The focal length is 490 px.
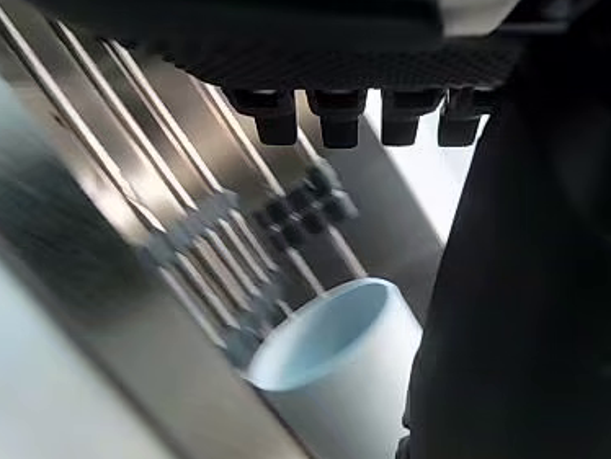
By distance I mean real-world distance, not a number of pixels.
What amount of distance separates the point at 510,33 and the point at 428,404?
0.048m

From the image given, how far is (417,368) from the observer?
7.2 cm

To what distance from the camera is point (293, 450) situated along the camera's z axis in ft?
0.373

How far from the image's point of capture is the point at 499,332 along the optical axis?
5.3 centimetres

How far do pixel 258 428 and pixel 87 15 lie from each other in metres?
0.086

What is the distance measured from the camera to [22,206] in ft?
0.284

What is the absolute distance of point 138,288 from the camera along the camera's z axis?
0.098 metres

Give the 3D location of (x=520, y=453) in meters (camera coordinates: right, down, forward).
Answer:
(0.025, 0.026, 0.054)

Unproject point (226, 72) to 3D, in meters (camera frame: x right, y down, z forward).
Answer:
(-0.011, -0.022, 0.070)

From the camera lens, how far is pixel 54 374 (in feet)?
0.257

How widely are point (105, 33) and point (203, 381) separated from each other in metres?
0.068

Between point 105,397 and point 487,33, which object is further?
point 105,397

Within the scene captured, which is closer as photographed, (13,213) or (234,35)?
(234,35)

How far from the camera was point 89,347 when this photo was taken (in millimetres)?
85

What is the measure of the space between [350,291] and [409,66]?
0.199 meters

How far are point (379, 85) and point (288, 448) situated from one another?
0.085m

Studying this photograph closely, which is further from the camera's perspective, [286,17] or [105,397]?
[105,397]

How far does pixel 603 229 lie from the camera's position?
0.138 ft

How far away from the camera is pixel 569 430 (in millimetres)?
50

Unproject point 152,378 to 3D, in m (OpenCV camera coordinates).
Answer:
(-0.027, 0.027, 0.092)

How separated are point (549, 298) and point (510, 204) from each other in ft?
0.034
